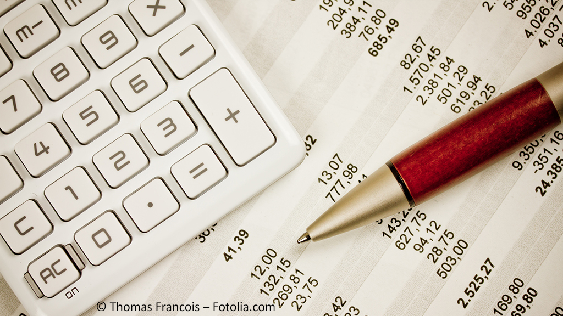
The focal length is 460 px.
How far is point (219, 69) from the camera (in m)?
0.105
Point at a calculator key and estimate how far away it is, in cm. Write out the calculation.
Pixel: (232, 116)
Endpoints: (206, 78), (258, 154)
Size in the image = sqrt((258 - 206)**2 + (154 - 78)**2) = 92 px
Real size ~ 2.1 cm
Depth = focal length * real size / size in the image = 460 * 2.1 / 92 = 10.5 cm
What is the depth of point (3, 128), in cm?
10.6
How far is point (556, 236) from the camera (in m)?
0.122
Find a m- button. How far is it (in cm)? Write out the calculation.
Pixel: (31, 30)
Endpoints: (12, 44), (50, 18)
Size in the image = sqrt((50 - 12)**2 + (44 - 18)**2) = 46 px
Real size ~ 1.1 cm
Depth = focal length * real size / size in the image = 460 * 1.1 / 46 = 11.0 cm
